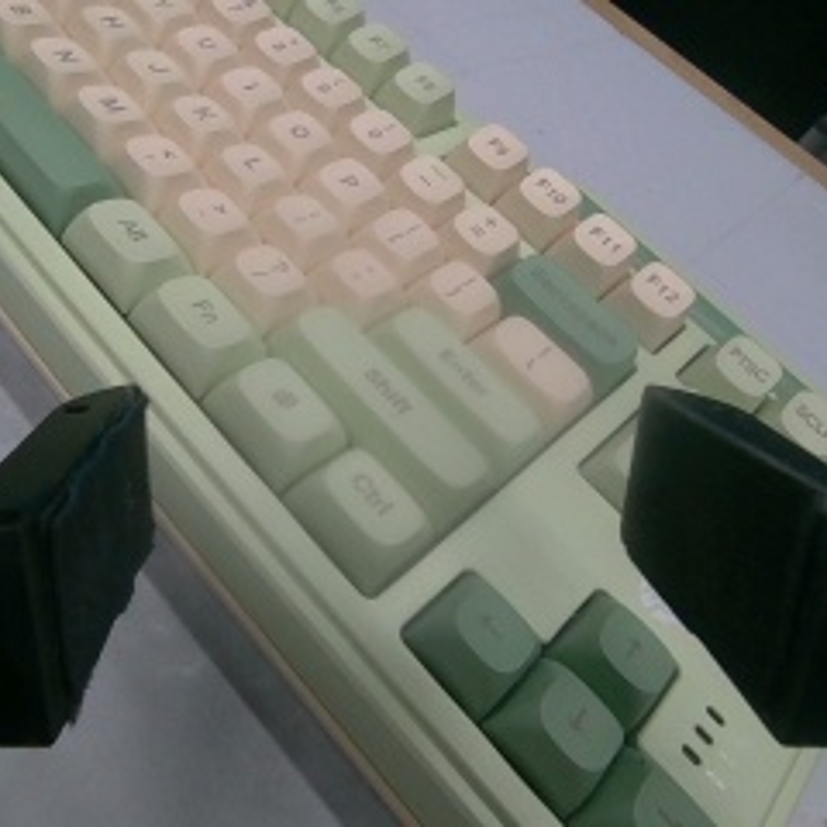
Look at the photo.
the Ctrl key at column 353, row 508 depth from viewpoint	5.0 in.
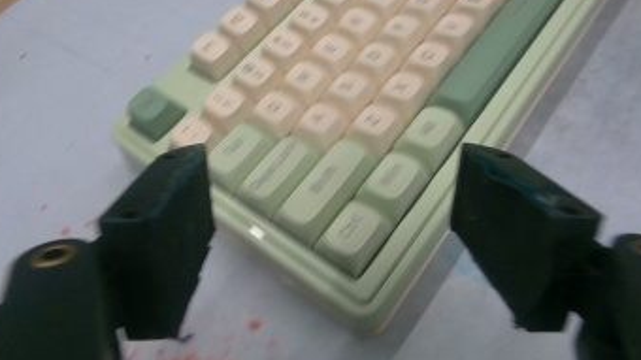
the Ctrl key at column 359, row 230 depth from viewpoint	5.2 in.
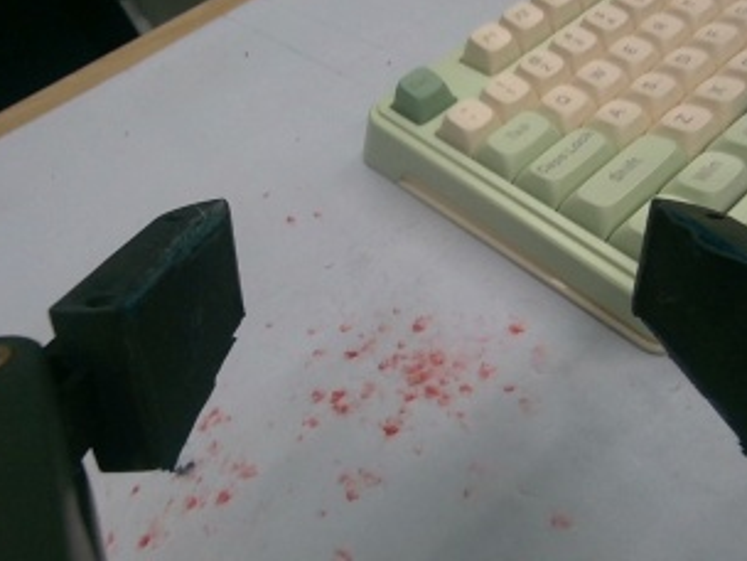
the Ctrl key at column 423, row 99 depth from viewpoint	7.8 in.
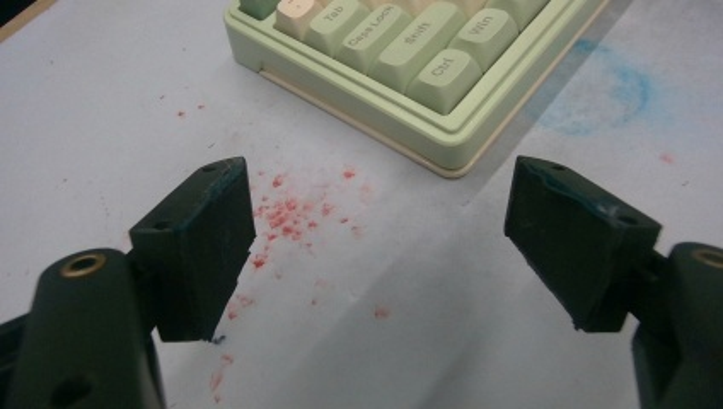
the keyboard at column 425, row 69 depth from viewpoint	5.2 in.
